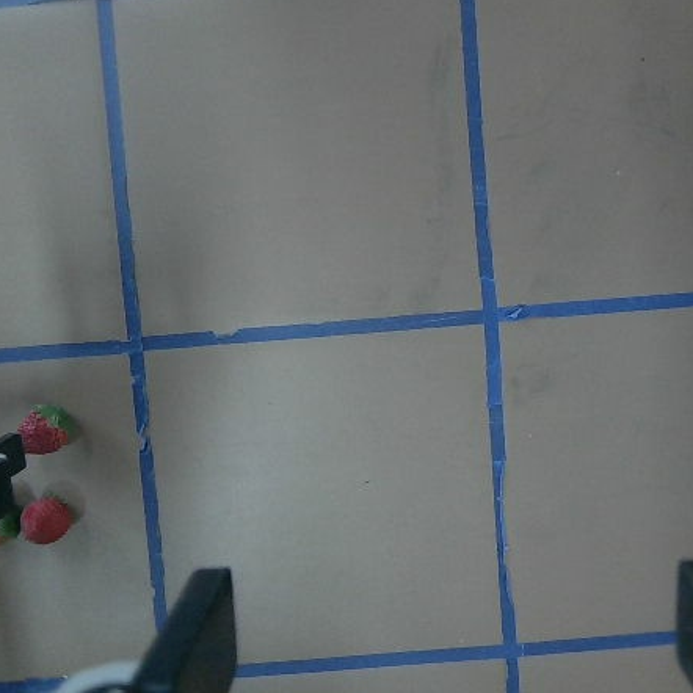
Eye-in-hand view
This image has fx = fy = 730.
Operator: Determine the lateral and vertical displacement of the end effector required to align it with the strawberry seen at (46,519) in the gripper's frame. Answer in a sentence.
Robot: The sideways and vertical offset from the gripper's axis to the strawberry seen at (46,519) is 24.7 centimetres to the left and 10.8 centimetres down.
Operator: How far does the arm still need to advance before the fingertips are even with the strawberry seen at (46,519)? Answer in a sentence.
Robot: Along the gripper's pointing direction, the strawberry seen at (46,519) lies ahead of the fingertips by 30.8 centimetres.
